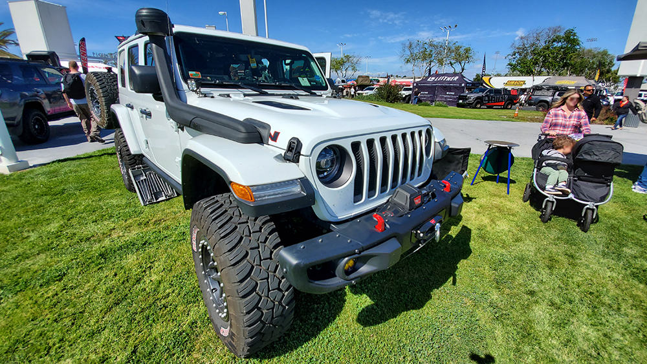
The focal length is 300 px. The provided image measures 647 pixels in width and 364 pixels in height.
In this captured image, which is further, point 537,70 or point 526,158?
point 537,70

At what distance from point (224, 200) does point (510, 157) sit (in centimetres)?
467

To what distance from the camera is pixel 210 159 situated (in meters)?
1.76

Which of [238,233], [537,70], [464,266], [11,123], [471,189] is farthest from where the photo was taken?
[537,70]

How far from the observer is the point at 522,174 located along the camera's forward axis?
5.89 metres

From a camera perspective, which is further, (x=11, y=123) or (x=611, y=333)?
(x=11, y=123)

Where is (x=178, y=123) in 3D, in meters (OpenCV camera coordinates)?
(-1.14, -0.46, 2.34)

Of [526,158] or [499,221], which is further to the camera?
[526,158]

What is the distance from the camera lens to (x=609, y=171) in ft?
11.8

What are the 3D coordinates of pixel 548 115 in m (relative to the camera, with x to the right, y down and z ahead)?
(3.58, -1.06, 4.73)

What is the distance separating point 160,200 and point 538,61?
175 ft

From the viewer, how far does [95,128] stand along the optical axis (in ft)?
25.9

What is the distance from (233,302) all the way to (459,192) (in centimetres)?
192

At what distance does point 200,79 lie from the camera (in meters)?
2.73

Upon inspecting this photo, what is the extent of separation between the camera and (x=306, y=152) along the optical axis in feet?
5.51

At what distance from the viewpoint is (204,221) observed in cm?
189

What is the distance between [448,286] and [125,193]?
454 cm

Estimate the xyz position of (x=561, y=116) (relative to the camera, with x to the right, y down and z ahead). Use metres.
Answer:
(3.67, -1.01, 4.59)

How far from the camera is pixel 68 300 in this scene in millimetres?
2352

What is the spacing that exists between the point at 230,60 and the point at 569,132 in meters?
5.01

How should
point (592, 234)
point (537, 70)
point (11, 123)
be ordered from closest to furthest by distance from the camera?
point (592, 234), point (11, 123), point (537, 70)

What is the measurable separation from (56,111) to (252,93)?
8822mm

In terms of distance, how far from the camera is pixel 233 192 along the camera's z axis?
5.25 feet
